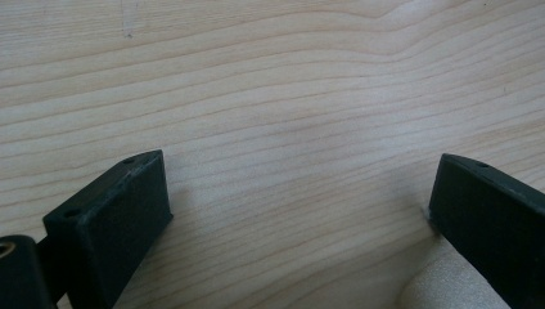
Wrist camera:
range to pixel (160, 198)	3.2 inches
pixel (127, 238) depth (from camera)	2.7 inches
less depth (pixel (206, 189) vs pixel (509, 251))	pixel (509, 251)
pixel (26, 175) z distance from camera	4.1 inches
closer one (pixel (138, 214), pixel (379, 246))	pixel (138, 214)
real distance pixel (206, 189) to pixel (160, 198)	0.9 inches
